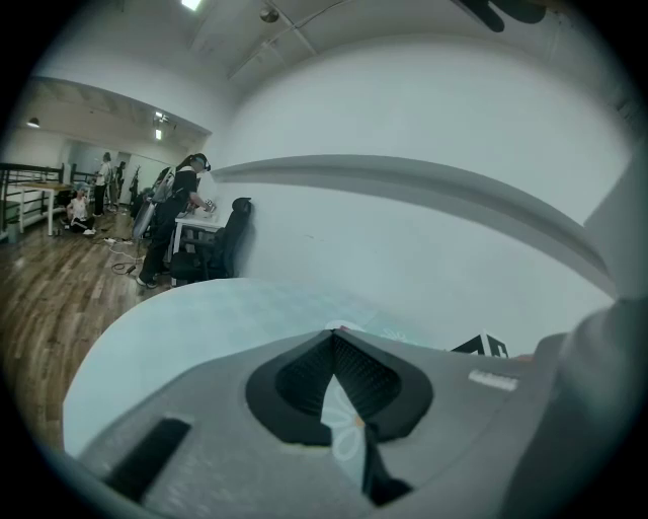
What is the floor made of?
Wood-look planks
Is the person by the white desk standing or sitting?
Standing
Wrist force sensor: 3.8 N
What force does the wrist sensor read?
The wrist force sensor reads 3.8 N.
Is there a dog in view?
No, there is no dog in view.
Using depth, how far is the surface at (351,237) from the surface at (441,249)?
19.1 in
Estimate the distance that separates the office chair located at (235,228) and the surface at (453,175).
65.2 in
